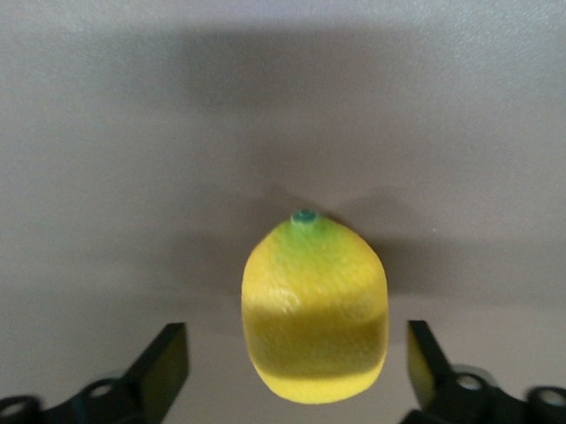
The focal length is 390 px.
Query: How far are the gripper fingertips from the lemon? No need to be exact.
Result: 4 centimetres.
